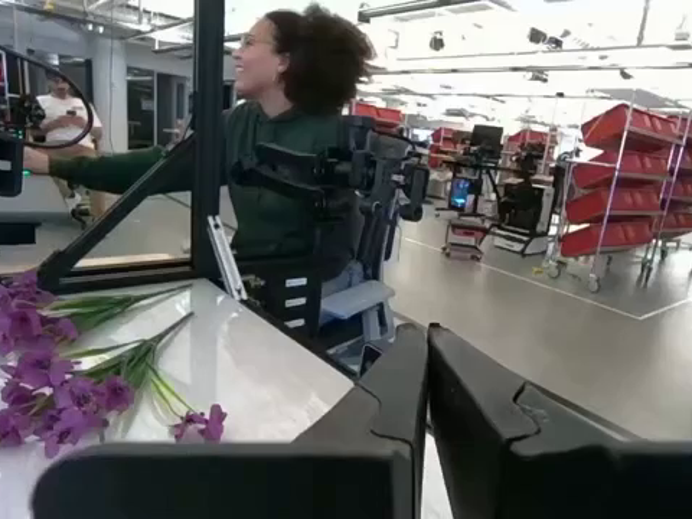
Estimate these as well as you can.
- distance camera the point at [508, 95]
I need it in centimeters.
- 437 centimeters
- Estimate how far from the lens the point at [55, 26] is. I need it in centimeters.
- 431 centimeters
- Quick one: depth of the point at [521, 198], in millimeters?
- 3912 millimeters
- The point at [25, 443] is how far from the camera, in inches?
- 15 inches
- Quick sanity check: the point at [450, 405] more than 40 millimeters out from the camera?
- Yes
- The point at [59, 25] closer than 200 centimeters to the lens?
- No
